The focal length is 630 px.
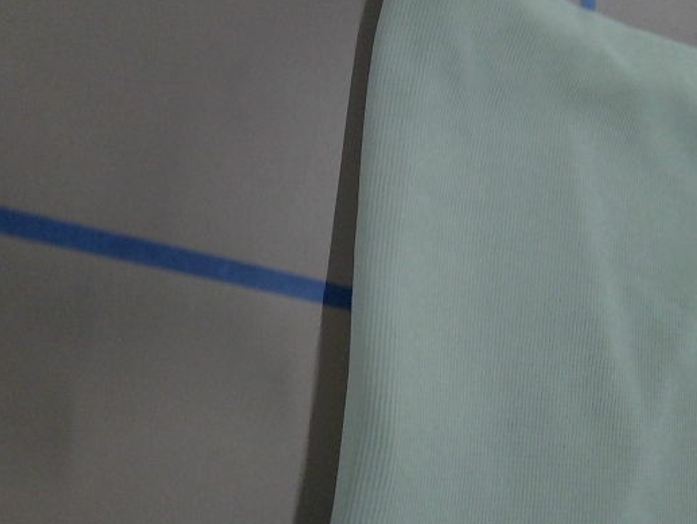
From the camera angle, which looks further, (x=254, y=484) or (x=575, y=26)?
(x=575, y=26)

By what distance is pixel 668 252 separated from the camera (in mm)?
320

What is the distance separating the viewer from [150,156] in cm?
24.1

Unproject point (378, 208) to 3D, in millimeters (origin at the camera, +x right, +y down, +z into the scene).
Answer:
(13, -23, 267)

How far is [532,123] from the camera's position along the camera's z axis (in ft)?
1.012

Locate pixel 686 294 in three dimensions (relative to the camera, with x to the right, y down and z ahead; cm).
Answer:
(17.3, 1.7, 31.8)

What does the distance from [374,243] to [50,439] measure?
0.140 metres

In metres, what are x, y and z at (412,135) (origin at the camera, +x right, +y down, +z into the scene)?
(0.029, -0.056, 0.282)

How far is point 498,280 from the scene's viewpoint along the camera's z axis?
0.280 m

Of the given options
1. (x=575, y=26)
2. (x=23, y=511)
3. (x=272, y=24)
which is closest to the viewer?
(x=23, y=511)

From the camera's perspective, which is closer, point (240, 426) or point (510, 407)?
point (240, 426)

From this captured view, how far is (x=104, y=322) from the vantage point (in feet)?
0.710

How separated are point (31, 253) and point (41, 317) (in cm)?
2.4

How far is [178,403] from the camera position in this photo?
0.722 ft

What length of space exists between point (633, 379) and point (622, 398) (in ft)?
0.038

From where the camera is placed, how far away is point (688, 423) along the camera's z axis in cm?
29.9

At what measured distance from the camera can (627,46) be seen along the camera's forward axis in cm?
34.6

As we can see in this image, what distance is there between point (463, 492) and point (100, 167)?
0.190m

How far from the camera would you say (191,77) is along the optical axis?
10.01 inches

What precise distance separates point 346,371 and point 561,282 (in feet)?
0.378

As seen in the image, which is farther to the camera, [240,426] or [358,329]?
[358,329]

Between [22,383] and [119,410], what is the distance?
3.2cm

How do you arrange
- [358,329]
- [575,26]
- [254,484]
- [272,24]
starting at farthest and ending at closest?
[575,26] → [272,24] → [358,329] → [254,484]
